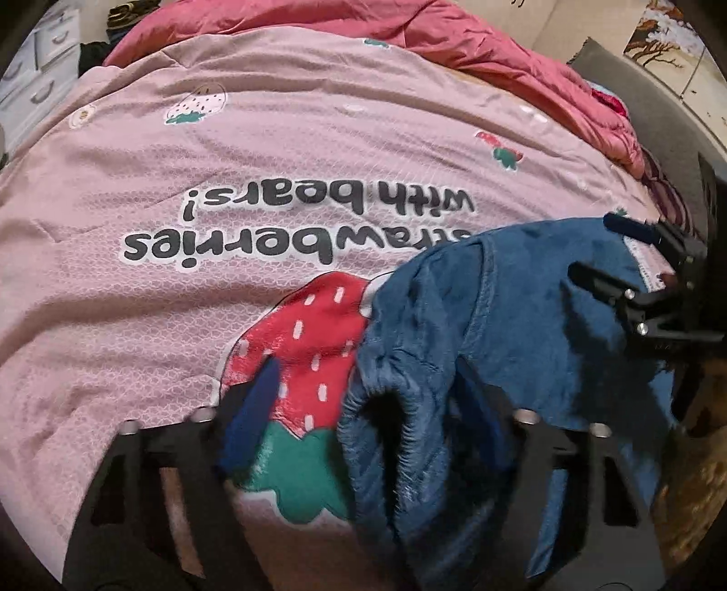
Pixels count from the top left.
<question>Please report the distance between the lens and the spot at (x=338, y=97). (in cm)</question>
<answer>about 22.2 centimeters</answer>
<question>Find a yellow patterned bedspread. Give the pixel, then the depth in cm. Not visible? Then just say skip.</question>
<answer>skip</answer>
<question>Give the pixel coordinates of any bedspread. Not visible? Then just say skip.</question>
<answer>(x=273, y=137)</answer>
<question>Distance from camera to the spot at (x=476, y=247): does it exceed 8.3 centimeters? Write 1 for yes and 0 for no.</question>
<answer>1</answer>
